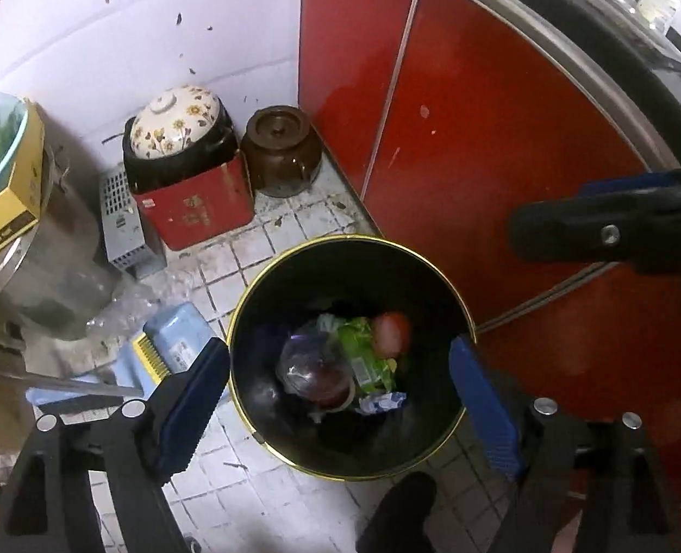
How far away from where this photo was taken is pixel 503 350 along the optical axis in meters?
0.513

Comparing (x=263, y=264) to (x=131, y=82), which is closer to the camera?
(x=131, y=82)

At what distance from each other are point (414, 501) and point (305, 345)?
479 millimetres

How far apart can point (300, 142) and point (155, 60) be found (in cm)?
42.2

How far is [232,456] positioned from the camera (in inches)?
27.20

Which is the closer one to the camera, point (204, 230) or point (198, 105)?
point (198, 105)

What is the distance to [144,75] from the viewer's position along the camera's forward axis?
0.579 m

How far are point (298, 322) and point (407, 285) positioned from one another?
180mm

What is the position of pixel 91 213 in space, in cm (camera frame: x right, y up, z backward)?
(-64.5, 15.2, -67.7)

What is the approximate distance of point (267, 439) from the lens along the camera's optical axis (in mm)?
269

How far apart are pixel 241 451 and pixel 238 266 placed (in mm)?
475

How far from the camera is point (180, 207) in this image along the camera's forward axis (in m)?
0.690

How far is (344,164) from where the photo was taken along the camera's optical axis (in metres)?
0.803

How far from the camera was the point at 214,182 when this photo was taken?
0.671m

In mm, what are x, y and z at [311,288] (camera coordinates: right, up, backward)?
(-37, -15, -424)

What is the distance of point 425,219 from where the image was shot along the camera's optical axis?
1.883 ft

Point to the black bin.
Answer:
[351,444]

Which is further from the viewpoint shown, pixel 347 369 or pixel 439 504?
pixel 439 504
